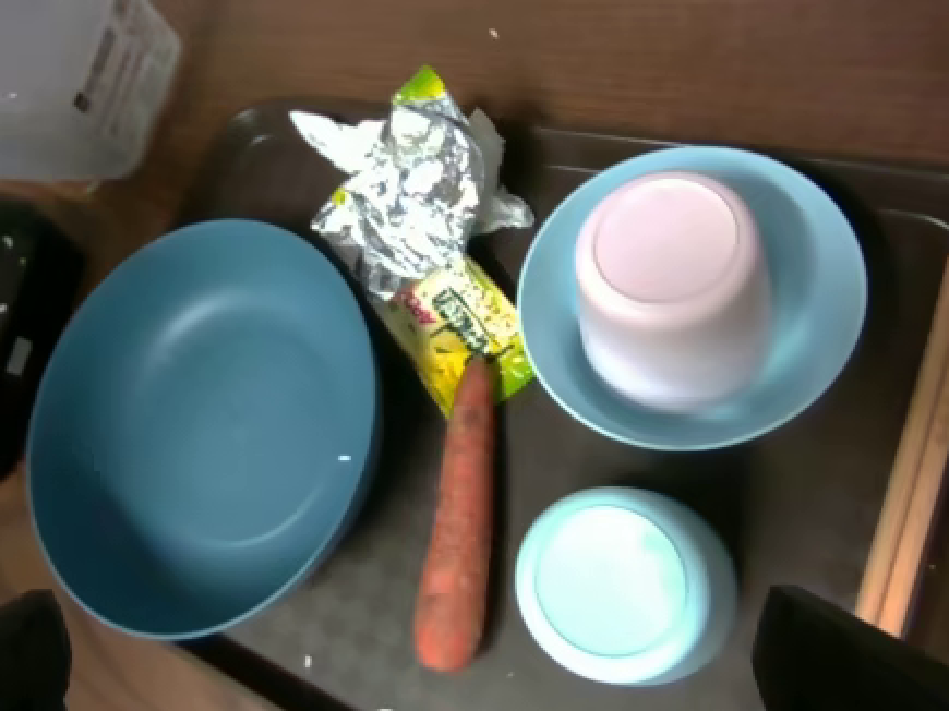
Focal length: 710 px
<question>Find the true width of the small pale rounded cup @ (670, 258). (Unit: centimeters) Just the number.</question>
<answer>5.9</answer>
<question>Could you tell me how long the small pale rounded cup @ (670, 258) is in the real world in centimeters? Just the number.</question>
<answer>8.7</answer>
